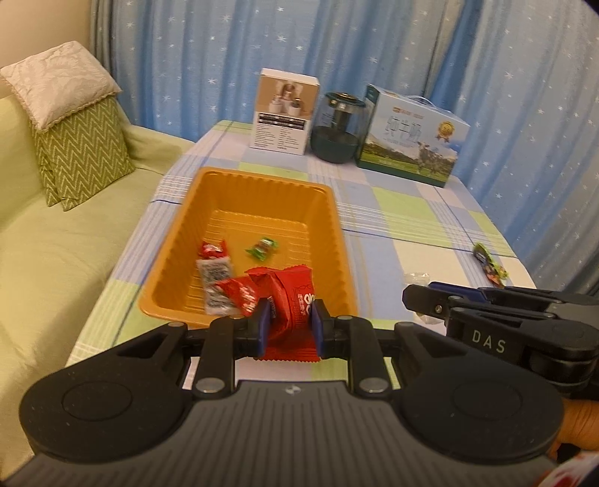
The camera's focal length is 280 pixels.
What's the camera depth reading for pixel 401,146, in mm? No need to be exact.
It's roughly 636 mm from the lens.

How far into the scene is pixel 488,245, counting from the camera, in mm? No need to be exact.
It's roughly 533 mm from the lens.

Could you tell me how far apart pixel 458,256 and pixel 345,28 really are, in mm? No need to be exact.
742 mm

